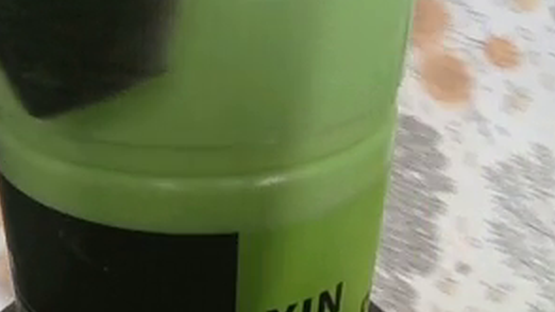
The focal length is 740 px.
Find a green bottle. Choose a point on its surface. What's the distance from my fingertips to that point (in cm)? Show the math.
Where the fingertips would meet: pixel (195, 295), depth ≈ 14.9 cm
Green bottle: pixel (195, 218), depth ≈ 7.5 cm
Ahead = object depth - fingertip depth = 7.5 - 14.9 = -7.4 cm
Right of the fingertips ≈ 0.1 cm
Down from the fingertips ≈ -1.7 cm
Distance = √(ahead² + right² + down²) = √((-7.4)² + 0.1² + (-1.7)²) = 7.6 cm
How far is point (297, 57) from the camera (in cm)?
6.8
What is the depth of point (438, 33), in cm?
41.8
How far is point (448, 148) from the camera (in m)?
0.403
